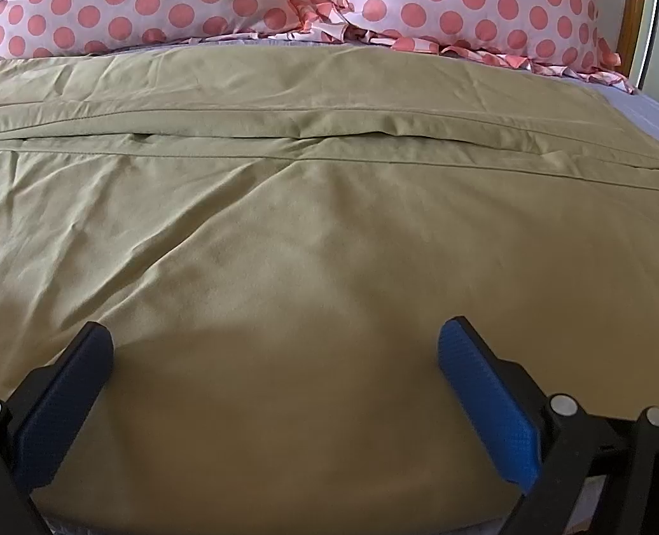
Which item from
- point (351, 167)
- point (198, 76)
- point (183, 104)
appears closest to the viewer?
point (351, 167)

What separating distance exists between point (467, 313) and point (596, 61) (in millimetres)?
509

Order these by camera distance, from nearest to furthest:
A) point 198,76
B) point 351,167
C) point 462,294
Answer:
point 462,294 → point 351,167 → point 198,76

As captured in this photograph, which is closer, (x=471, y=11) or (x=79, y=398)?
(x=79, y=398)

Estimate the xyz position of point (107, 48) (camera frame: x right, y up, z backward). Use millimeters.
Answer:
(-243, 240, -332)

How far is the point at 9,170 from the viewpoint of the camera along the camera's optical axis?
17.0 centimetres

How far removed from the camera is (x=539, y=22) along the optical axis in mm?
342

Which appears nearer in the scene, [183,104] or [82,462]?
[82,462]

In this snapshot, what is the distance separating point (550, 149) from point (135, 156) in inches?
10.08

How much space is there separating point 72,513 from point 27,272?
0.099 metres

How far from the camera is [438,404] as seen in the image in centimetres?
10.8

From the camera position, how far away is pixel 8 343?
10.1 cm

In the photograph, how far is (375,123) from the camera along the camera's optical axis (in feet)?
0.662

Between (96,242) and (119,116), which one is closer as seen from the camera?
(96,242)

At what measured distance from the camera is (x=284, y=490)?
0.088 metres

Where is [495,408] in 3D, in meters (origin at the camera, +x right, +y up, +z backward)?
(0.039, -0.034, -0.081)

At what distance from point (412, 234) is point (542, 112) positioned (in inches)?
8.04

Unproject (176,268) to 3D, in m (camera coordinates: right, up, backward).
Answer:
(-0.055, -0.001, -0.135)

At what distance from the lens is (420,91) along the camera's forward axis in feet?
0.857

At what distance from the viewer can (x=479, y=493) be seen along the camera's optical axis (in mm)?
89

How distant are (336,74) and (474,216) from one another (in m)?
0.160

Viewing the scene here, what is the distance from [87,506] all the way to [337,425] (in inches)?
2.84

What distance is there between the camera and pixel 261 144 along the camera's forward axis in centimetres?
19.5
